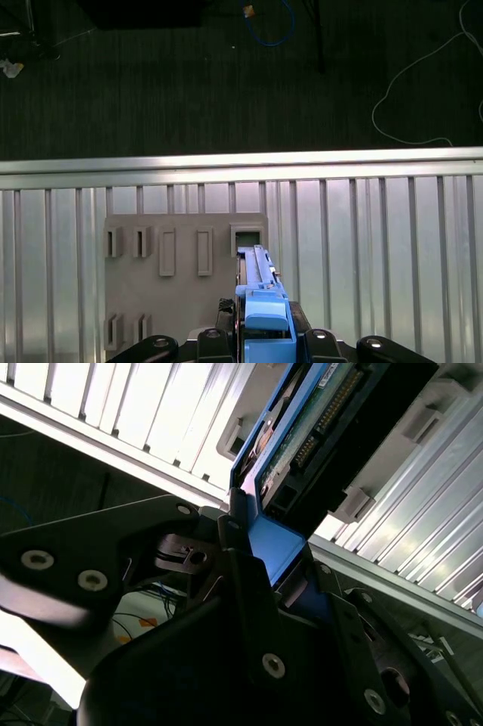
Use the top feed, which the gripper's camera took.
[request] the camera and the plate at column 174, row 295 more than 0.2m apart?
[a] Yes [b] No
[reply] a
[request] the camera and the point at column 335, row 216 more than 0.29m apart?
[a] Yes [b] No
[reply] a
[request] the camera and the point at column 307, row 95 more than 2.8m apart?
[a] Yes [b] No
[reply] b
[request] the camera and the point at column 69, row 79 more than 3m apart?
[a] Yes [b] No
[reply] b
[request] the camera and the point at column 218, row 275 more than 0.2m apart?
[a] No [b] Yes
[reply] b
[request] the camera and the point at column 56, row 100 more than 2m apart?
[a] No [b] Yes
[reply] a
